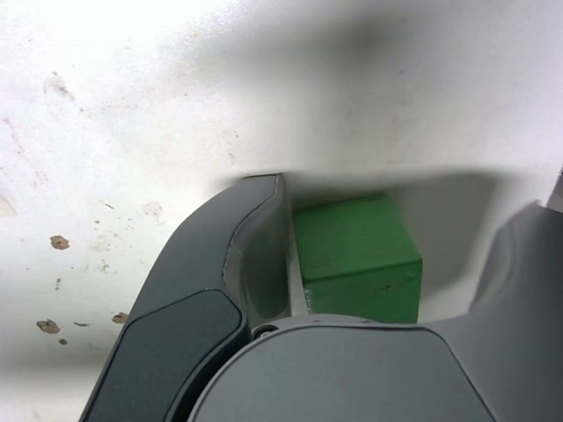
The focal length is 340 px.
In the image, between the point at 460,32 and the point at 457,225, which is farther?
the point at 457,225

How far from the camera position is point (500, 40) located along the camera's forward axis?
109mm

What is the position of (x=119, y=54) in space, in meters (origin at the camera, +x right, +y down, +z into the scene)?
(-0.049, -0.049, 0.106)

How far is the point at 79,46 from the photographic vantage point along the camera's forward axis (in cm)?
10.3

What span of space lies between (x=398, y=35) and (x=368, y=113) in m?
0.026

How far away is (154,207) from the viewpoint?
0.460ft

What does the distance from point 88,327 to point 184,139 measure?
0.129 meters

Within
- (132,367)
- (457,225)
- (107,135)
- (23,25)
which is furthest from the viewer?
(457,225)

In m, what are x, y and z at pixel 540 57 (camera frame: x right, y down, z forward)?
(0.087, -0.051, 0.114)

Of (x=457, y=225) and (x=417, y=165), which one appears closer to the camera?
(x=417, y=165)

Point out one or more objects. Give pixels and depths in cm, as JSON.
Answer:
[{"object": "green cube", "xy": [355, 255], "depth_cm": 12.0}]

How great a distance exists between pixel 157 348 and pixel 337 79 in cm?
9.5

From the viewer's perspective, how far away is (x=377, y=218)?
0.430 feet

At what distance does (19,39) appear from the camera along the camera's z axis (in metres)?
0.102

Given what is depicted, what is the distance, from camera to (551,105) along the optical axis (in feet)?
0.407

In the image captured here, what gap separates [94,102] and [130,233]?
57 millimetres

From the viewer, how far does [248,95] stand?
11.6cm

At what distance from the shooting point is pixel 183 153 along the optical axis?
5.00 inches
